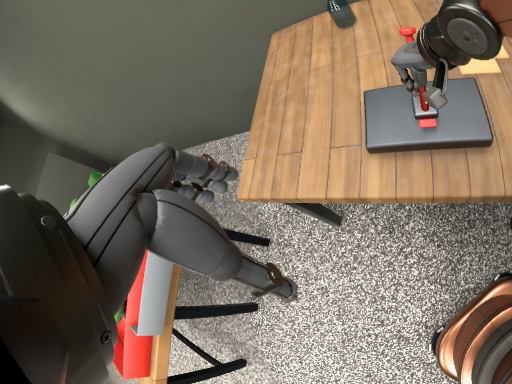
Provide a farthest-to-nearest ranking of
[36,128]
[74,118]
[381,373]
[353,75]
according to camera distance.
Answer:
[36,128]
[74,118]
[381,373]
[353,75]

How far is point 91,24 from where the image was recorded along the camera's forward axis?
895mm

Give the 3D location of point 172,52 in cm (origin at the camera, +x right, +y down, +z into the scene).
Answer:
(-51.1, -85.3, 118.6)

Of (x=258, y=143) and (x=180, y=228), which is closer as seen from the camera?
(x=180, y=228)

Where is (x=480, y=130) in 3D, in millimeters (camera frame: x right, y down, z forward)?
(477, -131, 319)

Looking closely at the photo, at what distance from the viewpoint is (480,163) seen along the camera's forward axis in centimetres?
33.7

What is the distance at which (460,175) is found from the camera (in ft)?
1.203

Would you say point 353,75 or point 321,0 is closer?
point 353,75

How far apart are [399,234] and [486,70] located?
0.927 meters

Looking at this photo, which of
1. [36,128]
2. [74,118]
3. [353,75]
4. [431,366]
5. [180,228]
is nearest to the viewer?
[180,228]

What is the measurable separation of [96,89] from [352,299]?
2.533 metres

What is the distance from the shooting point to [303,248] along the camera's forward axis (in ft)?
4.654

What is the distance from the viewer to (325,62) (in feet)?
2.318

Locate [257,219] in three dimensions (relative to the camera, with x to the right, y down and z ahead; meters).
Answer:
(0.011, 0.205, 1.730)

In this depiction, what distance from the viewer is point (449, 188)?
1.245ft

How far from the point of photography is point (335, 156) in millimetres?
592

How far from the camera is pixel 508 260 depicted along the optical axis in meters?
0.613

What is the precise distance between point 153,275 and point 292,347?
98.9 cm

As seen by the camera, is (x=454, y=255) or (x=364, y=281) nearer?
(x=454, y=255)

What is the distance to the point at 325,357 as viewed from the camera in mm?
1082

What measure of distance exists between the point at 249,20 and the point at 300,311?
163.9cm

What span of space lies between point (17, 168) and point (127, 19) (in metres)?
4.229

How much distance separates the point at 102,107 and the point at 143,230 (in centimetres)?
258.3
